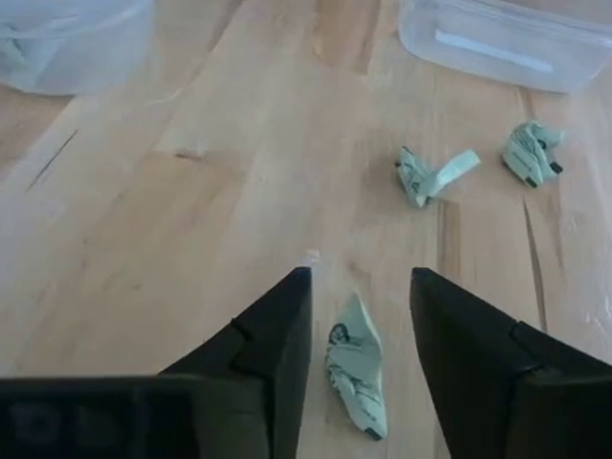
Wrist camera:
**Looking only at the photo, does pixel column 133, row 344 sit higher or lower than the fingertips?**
lower

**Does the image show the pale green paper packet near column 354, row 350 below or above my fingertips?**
below

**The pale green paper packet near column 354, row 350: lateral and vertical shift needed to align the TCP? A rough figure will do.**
0 cm to the left, then 3 cm down

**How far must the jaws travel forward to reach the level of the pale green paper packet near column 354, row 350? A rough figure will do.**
approximately 2 cm

